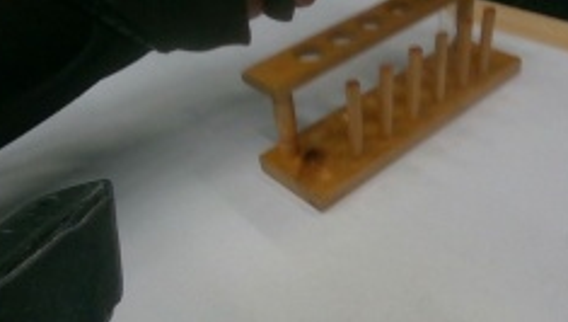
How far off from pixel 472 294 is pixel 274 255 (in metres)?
0.12

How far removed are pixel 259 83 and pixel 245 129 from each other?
0.384 ft

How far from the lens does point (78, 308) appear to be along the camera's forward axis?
7.7 centimetres

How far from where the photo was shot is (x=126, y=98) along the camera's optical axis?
51.1cm

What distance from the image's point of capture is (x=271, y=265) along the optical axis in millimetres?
321

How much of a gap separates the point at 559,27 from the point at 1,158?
1.846ft

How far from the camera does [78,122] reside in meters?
0.49

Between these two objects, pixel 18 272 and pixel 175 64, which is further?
pixel 175 64

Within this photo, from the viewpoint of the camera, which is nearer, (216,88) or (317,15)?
(216,88)

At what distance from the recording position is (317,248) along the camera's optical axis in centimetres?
32.6

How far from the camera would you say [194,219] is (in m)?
0.36

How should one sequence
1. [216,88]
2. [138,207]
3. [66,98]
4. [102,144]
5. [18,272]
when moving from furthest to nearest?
[216,88] → [102,144] → [138,207] → [66,98] → [18,272]

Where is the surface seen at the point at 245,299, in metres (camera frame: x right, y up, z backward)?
(-0.022, -0.079, -0.303)

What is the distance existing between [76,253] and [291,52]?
0.29 meters

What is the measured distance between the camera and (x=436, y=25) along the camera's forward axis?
0.55m

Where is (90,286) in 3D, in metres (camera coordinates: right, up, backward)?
(-0.029, -0.019, -0.080)

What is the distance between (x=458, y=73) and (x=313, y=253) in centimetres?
19.6

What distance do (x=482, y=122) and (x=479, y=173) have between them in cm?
6.2

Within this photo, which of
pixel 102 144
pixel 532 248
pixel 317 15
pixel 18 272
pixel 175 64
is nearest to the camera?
pixel 18 272

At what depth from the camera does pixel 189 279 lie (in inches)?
12.65

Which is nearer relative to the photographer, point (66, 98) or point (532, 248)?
point (532, 248)

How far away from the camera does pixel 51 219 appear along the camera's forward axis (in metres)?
0.08

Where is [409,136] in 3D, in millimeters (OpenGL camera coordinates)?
(92, 18, -379)
